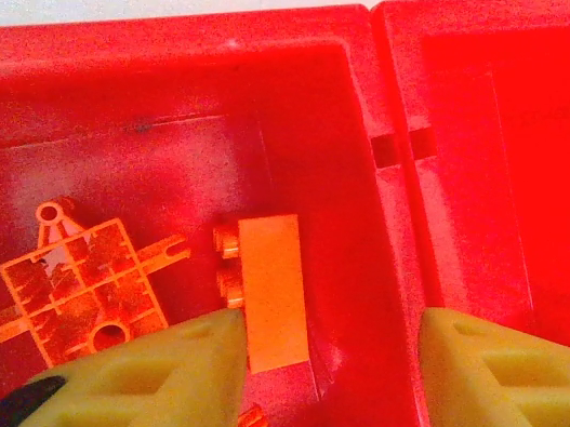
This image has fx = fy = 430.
In 3D, how far are the fingertips from the orange lego located at x=82, y=294? No need to be exact.
Roughly 8 cm.
For the orange plastic brick located at x=257, y=248, what's the left/right correction for the gripper? No need to be exact.
2 cm to the left or so.
What is the forward (approach-axis) distance from the jaw tips to the orange plastic brick located at x=257, y=248? No need to be exact.
Looks like 4 cm.
